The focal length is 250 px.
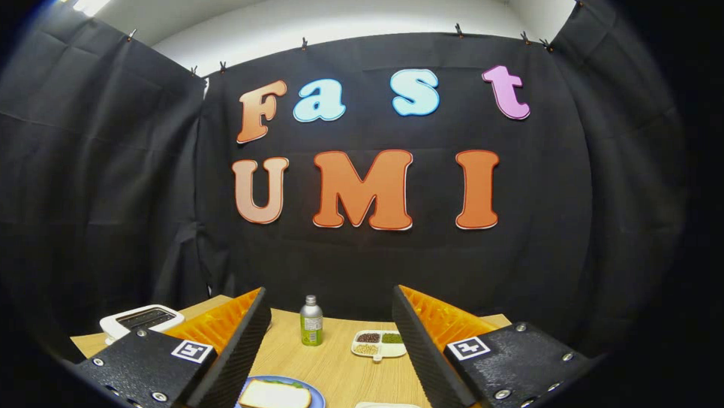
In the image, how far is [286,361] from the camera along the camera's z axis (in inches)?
19.39

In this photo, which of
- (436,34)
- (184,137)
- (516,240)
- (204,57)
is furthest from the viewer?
(204,57)

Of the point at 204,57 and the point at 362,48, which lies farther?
the point at 204,57

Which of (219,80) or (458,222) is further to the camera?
(219,80)

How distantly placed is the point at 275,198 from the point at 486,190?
825 mm

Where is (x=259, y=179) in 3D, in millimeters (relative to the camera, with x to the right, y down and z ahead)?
(-445, -117, 1001)

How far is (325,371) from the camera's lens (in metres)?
0.465

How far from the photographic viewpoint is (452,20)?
99.1 cm

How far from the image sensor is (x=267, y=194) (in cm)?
99.0

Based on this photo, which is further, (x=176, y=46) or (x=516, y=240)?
(x=176, y=46)

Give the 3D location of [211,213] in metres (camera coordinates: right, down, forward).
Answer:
(-0.741, 0.066, 1.058)

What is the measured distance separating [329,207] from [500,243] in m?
0.661

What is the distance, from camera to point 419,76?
865 mm

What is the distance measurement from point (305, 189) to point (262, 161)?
26.8 centimetres

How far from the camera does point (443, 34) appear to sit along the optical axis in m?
0.860

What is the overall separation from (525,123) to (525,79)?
0.871 ft

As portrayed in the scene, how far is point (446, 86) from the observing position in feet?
2.761

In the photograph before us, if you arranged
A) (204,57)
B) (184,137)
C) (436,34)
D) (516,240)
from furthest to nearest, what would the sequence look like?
(204,57)
(184,137)
(436,34)
(516,240)

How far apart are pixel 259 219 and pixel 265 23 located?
5.190 ft

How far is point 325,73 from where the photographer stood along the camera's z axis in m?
0.957

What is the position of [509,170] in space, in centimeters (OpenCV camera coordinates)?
(54.9, -13.2, 79.0)

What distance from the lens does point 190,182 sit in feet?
3.387

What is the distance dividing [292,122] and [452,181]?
0.706 metres
